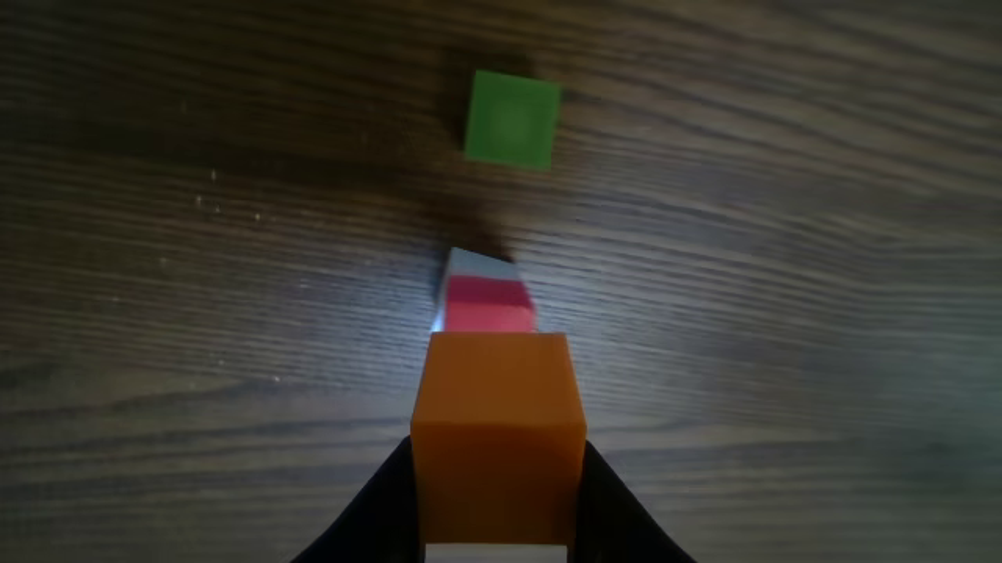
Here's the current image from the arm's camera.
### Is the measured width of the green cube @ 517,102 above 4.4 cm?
no

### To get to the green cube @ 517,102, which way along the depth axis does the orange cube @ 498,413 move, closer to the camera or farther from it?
farther

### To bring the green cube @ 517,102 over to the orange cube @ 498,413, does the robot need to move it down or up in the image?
down

